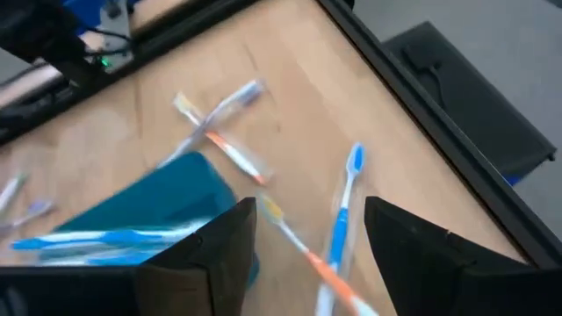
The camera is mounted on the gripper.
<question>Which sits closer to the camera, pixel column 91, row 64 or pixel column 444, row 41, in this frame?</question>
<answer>Pixel column 91, row 64.</answer>
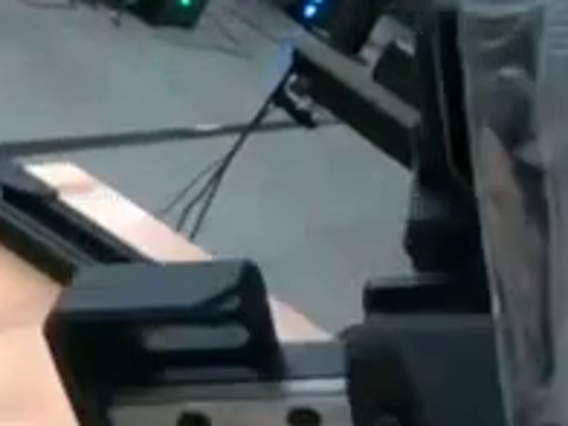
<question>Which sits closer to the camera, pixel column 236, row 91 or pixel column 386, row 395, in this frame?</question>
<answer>Pixel column 386, row 395.</answer>
